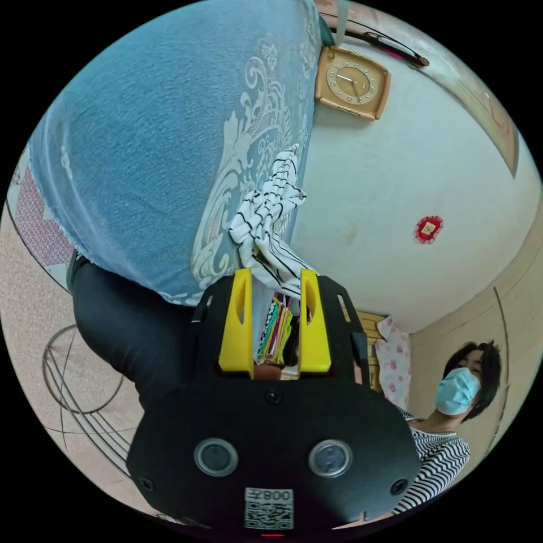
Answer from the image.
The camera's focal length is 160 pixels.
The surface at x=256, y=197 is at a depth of 240 mm.
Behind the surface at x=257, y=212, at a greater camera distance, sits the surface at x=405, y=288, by 1661 mm.
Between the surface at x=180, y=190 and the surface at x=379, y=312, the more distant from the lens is the surface at x=379, y=312.
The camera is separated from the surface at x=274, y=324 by 1266 mm.
